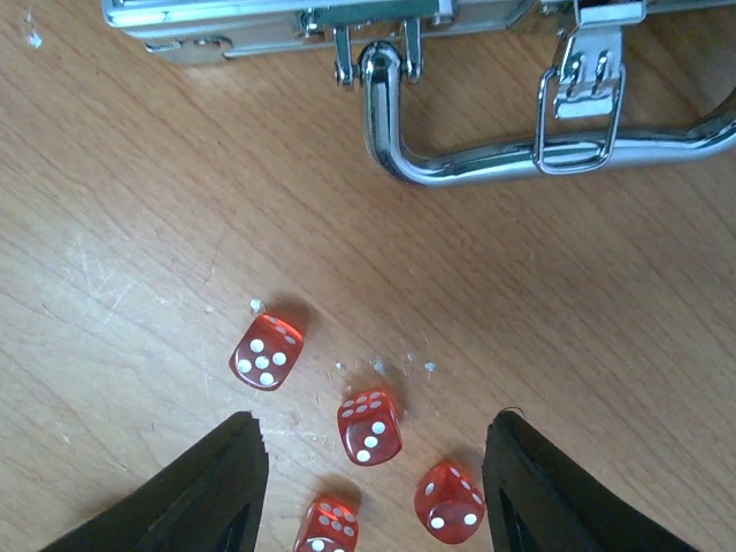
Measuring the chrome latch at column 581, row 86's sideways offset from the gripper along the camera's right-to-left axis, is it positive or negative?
negative
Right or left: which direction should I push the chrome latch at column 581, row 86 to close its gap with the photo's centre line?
left
